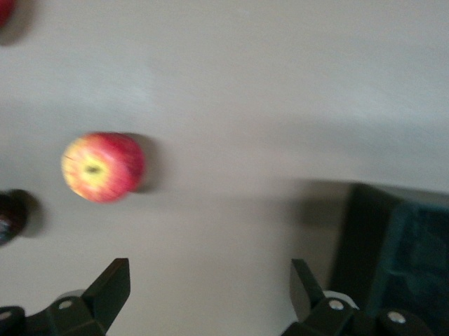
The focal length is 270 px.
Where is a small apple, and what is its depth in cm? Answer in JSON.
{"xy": [103, 166], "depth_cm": 24.7}
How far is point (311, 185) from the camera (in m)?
0.310
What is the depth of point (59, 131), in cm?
30.3
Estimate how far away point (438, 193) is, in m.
0.304
